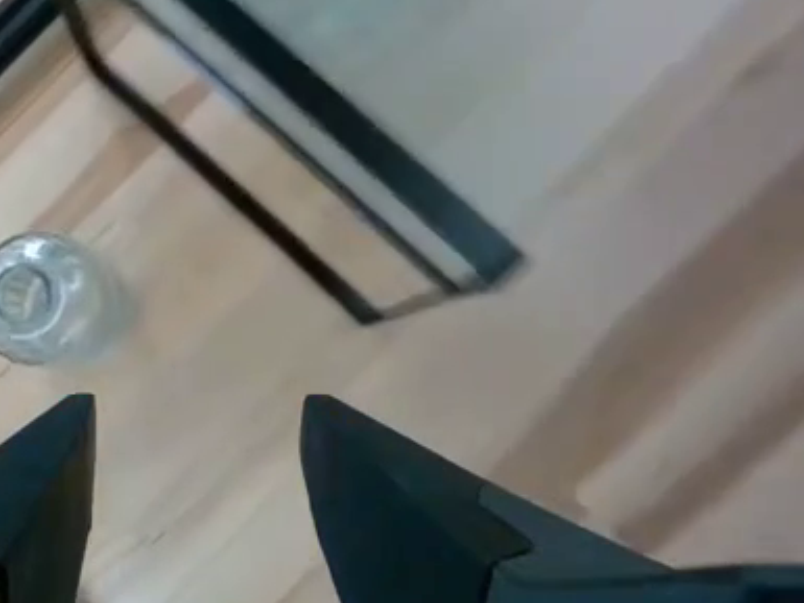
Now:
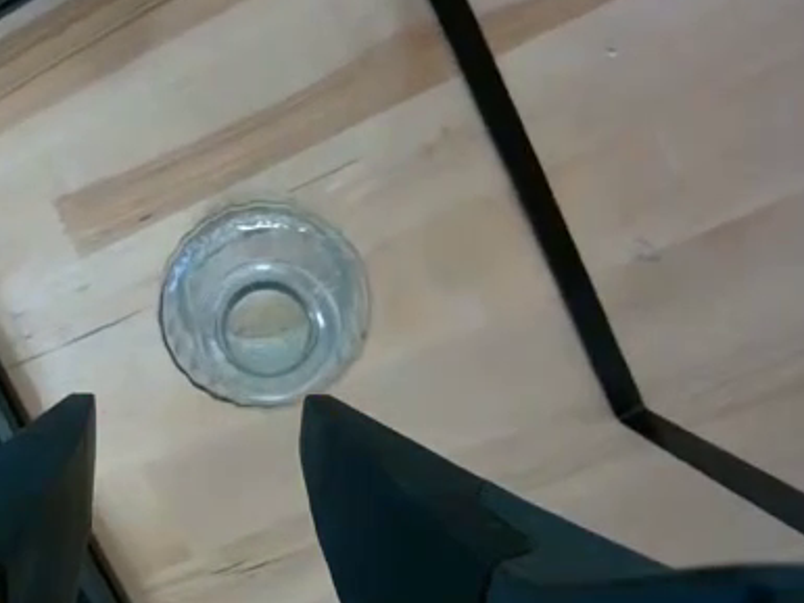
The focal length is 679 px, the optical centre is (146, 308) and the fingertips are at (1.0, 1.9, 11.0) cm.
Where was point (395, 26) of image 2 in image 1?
[113, 129]
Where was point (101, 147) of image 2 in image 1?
out of view
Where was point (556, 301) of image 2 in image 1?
[287, 262]
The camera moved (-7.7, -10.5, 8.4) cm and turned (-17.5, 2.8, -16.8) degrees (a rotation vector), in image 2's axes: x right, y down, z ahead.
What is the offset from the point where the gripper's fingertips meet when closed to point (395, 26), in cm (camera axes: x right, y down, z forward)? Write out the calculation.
Match in image 1: (113, 129)
Lens distortion: small
Corrected for the turn = (113, 129) rotated by (17.5, -2.8, 16.8) degrees = (167, -126)
Parallax in x = 167 - 395 = -228 px
Pixels from centre = 167 - 146 = 21 px
Depth = (focal length · move right - pixels from centre · move ahead) / parallax = (679 · (-7.7) - 21 · 8.4) / (-228) = (-5228.3 - 176.4) / (-228) = -5404.7 / (-228) = 23.7 cm
Right of the camera ≈ 8.8 cm
Down from the camera ≈ -10.0 cm
From the fingertips = (right, down, depth) - fingertips = (8.8, -10.0, 23.7) - (1.0, 1.9, 11.0) = (7.8, -11.9, 12.7) cm
Would closing now pinch that exact spot? no
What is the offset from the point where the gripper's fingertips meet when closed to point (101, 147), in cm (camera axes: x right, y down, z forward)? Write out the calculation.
Match in image 1: out of view, so can't triangulate
Depth ≈ 25.6 cm
Right of the camera = (x - centre x) · depth / focal length = (101 - 146) · 25.6 / 679 = -1.7 cm
Down from the camera = (y - centre y) · depth / focal length = (147 - 308) · 25.6 / 679 = -6.1 cm
From the fingertips = (right, down, depth) - fingertips = (-1.7, -6.1, 25.6) - (1.0, 1.9, 11.0) = (-2.7, -8.0, 14.6) cm
Would closing now pinch that exact spot? no
